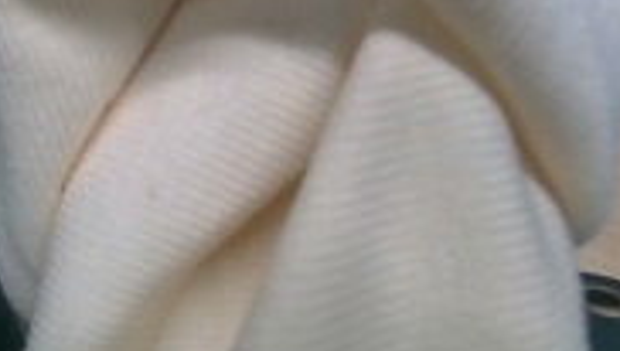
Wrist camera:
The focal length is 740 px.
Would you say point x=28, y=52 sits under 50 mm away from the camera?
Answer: no
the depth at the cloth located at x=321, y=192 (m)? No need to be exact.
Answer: 0.06 m
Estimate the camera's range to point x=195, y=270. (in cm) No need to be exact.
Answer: 7 cm
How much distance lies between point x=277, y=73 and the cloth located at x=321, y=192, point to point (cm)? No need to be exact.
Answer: 1 cm
